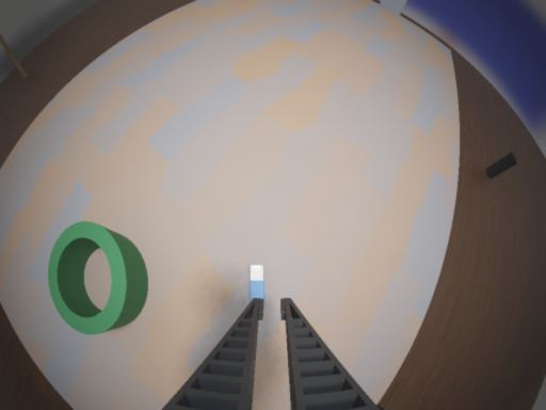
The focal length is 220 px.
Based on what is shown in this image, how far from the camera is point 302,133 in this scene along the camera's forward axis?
0.276m

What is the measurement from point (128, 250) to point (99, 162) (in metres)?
0.147

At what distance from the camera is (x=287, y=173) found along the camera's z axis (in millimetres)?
254

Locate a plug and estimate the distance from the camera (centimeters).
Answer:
(256, 282), 20.0 centimeters

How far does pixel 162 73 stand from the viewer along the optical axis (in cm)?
29.2

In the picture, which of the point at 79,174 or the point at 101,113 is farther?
the point at 101,113

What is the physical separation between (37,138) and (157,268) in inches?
14.29

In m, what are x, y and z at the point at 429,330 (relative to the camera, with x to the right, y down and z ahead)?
(0.799, 0.641, 0.813)

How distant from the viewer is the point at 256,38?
345 millimetres

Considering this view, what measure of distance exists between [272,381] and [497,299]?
6.015 ft

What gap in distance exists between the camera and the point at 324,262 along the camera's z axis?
0.226m

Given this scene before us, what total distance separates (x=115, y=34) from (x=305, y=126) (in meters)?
2.410

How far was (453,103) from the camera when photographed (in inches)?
15.04

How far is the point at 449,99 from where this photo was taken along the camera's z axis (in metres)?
0.382

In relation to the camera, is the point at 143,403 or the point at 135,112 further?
the point at 135,112

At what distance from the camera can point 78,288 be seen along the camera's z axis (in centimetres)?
16.7

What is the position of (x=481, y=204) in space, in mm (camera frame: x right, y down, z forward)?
(1529, -4, 1124)

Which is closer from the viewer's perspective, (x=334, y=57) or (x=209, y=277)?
(x=209, y=277)
